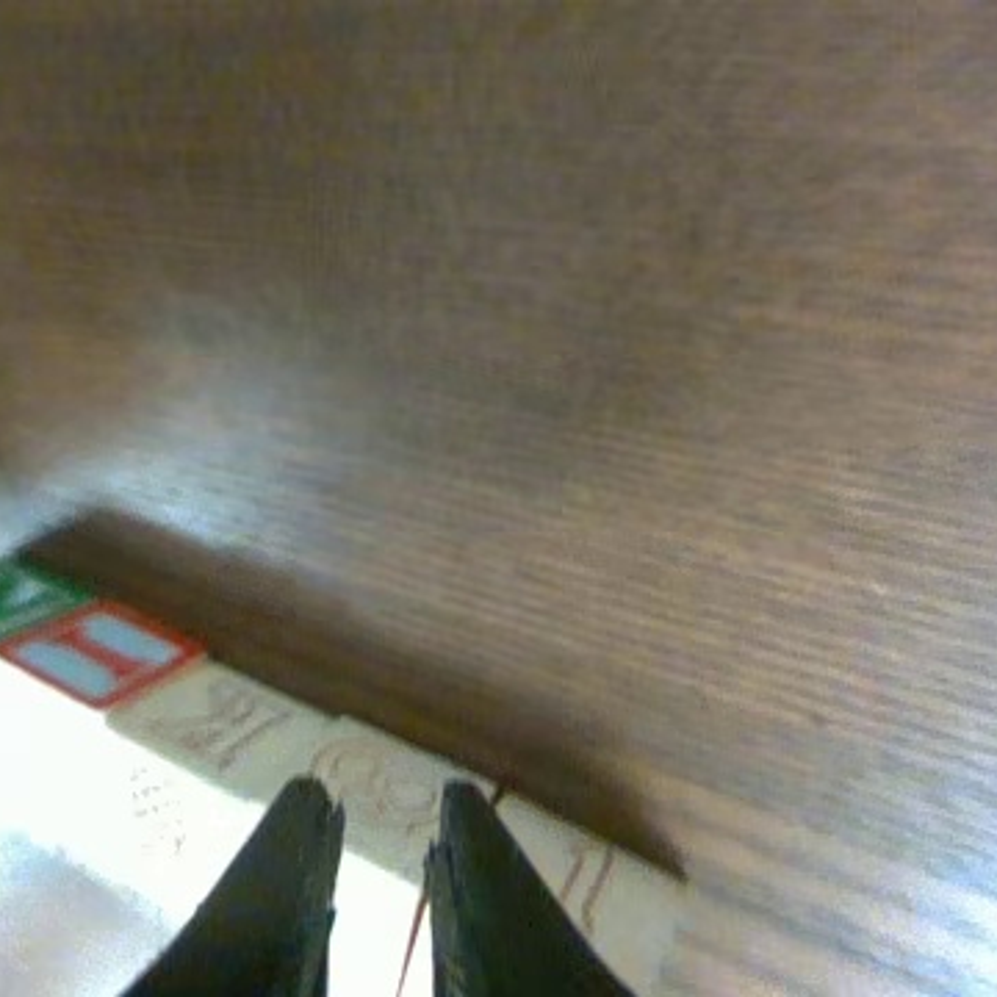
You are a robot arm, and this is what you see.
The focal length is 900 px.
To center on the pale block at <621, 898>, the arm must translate right.
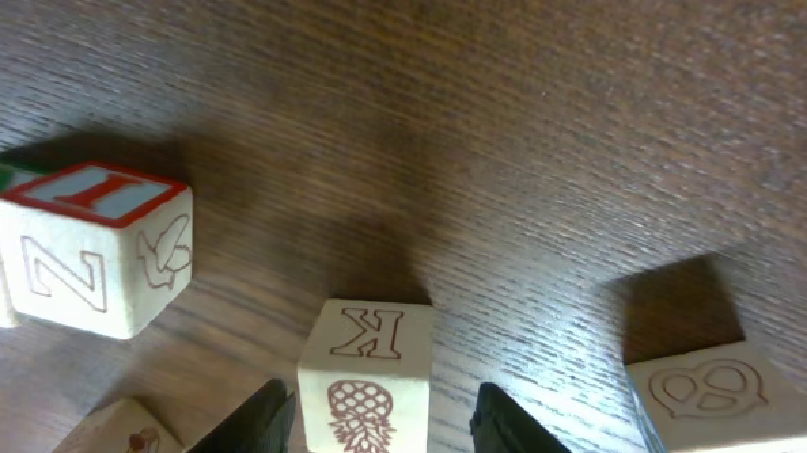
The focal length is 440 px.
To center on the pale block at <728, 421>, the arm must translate right.
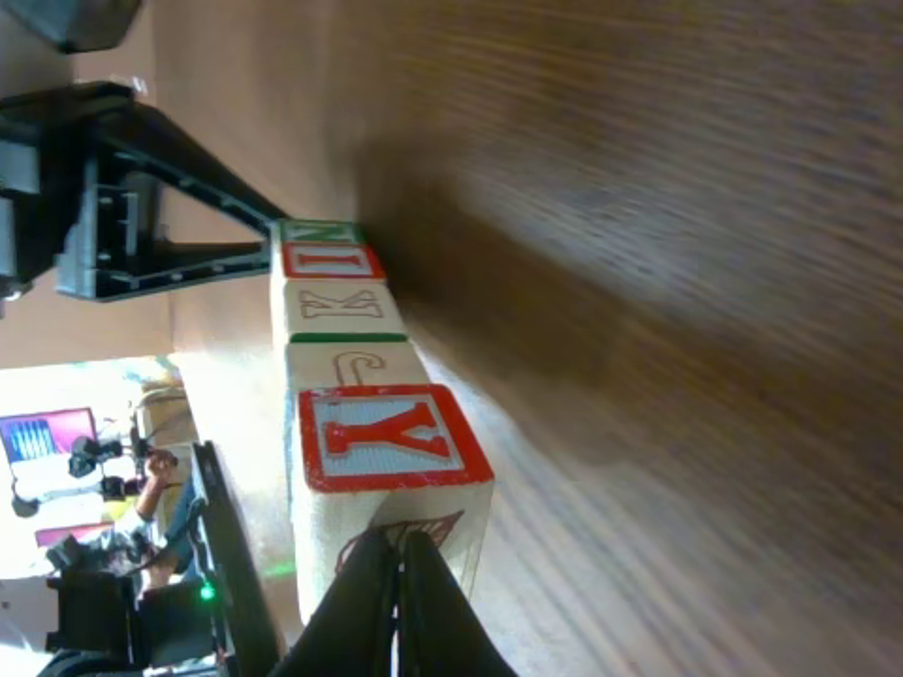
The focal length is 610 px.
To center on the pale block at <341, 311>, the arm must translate left.
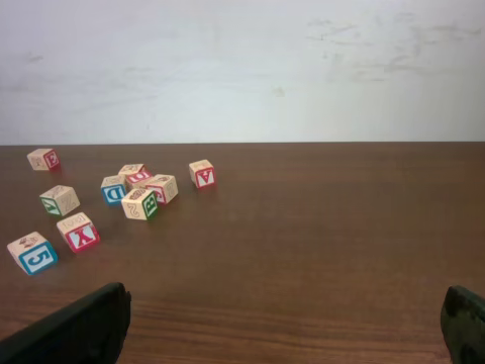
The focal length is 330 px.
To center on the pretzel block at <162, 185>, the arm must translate left.
